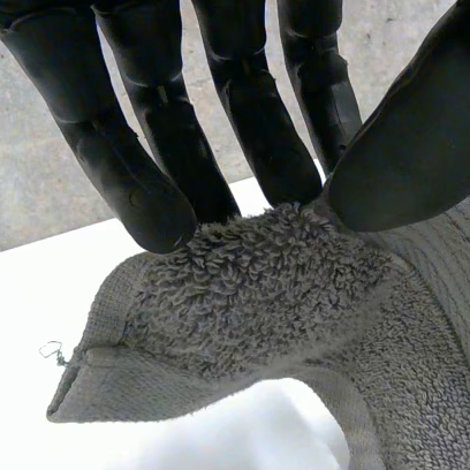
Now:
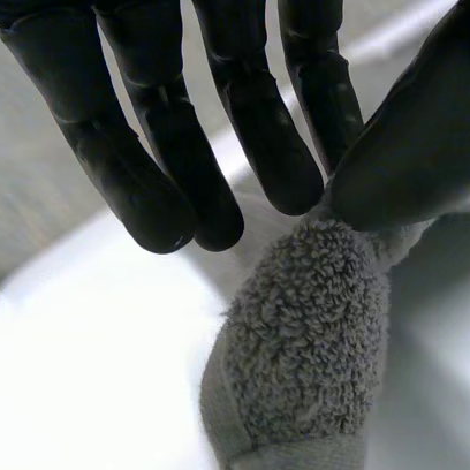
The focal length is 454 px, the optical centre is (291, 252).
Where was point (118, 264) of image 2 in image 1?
[50, 311]
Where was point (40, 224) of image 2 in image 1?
out of view
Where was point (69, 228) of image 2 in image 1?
[19, 241]
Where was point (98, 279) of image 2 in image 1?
[22, 322]
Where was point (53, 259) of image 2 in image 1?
out of view
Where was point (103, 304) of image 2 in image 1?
[14, 359]
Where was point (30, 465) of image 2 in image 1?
out of view
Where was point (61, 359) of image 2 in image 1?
out of view
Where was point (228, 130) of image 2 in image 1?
hidden
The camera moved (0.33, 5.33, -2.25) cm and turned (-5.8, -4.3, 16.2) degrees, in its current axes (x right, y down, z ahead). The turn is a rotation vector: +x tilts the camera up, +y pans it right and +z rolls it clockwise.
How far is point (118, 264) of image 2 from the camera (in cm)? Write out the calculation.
Same point in image 1: (50, 311)
Lens distortion: small
Corrected for the turn = (50, 311) rotated by (5.8, 4.3, -16.2) degrees = (113, 321)
Disparity in y = 321 - 264 = 57 px
Pixels from centre = 321 - 252 = 69 px
Depth = (focal length * move down - pixels from centre * move ahead) / disparity = (454 * 5.33 - 69 * (-2.25)) / 57 = (2419.82 - (-155.25)) / 57 = 2575.07 / 57 = 45.2 cm
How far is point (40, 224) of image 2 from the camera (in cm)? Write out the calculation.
Same point in image 1: out of view, so can't triangulate
Depth: about 62.7 cm
